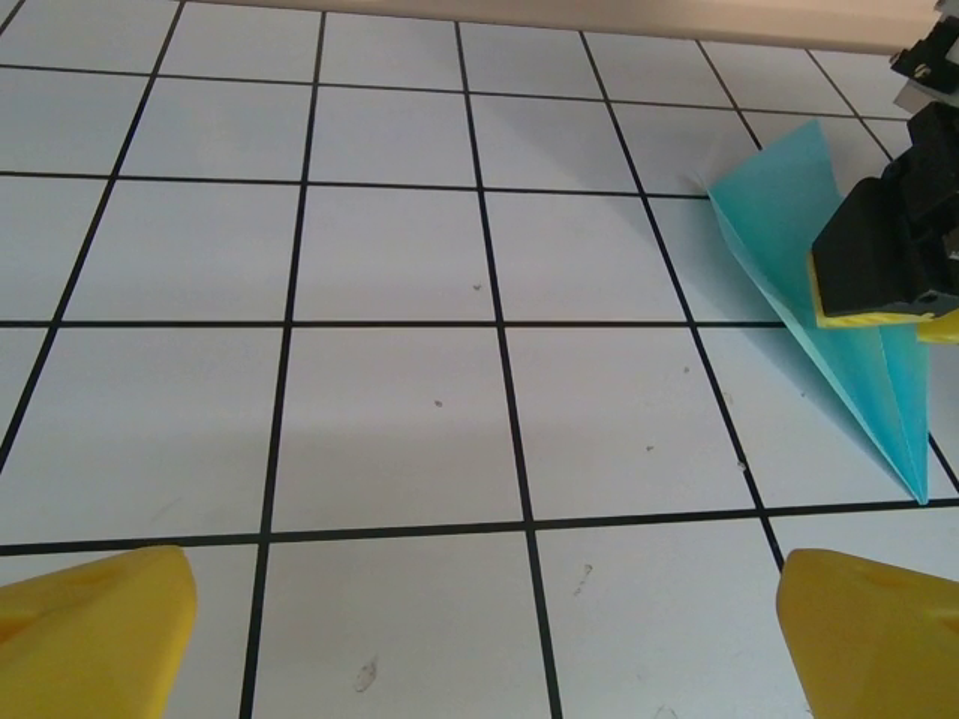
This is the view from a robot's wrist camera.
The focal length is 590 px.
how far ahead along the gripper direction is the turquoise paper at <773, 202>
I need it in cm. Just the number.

28.2

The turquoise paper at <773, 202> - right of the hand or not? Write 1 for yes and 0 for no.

1

